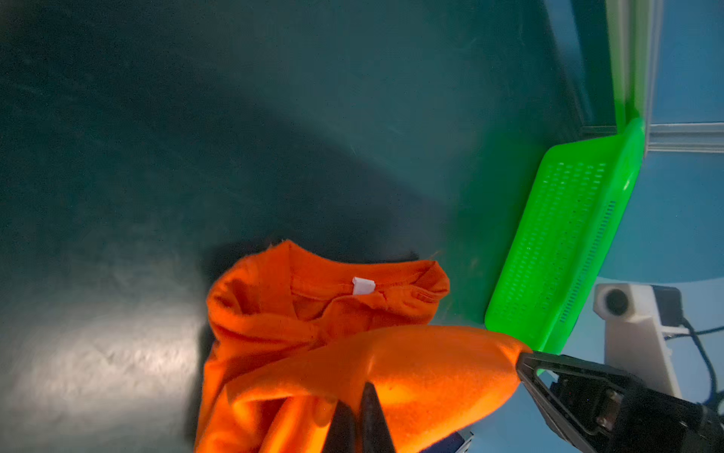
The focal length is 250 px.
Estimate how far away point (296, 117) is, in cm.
15.2
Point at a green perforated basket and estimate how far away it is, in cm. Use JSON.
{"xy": [586, 175], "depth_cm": 33.8}
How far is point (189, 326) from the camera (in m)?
0.148
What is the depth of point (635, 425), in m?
0.178
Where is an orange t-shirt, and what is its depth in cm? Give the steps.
Pixel: (285, 308)
Edges: (213, 347), (526, 347)
Span in the image = 526 - 213 = 313 px
Physical span ≈ 22.5 cm
Depth = focal length * physical span / span in the image = 250 * 22.5 / 313 = 18.0 cm
